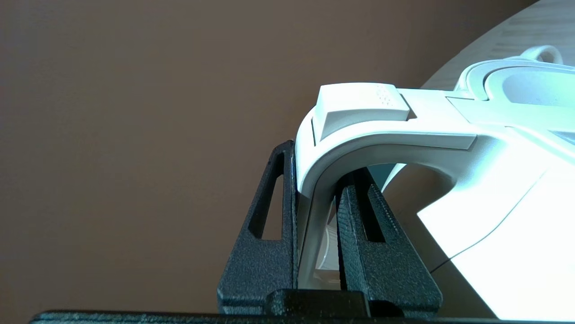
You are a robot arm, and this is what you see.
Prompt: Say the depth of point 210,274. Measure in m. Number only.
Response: 0.551

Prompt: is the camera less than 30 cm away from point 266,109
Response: no

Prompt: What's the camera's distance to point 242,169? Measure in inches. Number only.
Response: 20.8

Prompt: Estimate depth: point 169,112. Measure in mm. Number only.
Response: 460

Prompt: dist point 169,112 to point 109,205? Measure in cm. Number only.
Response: 17.3

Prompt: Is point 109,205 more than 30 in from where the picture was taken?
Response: no

